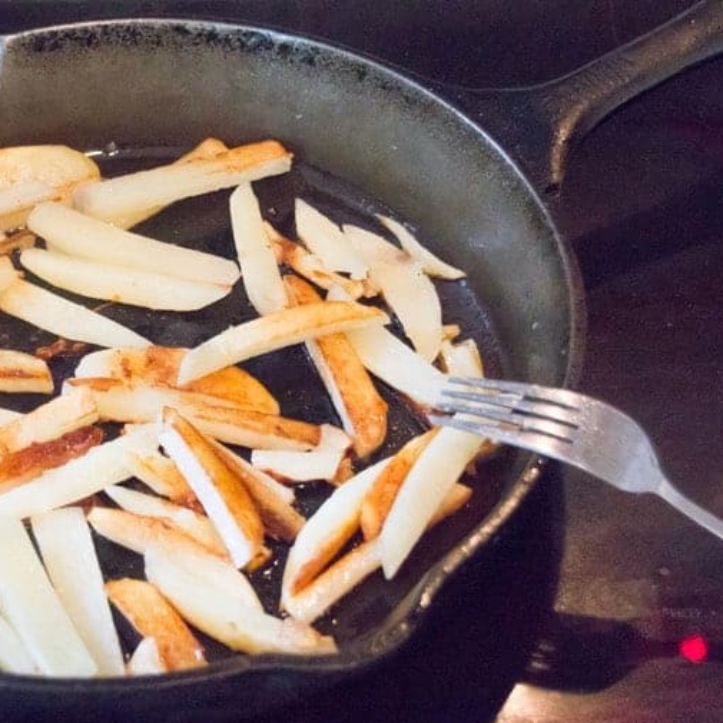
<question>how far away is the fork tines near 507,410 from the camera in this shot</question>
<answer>~0.481 m</answer>
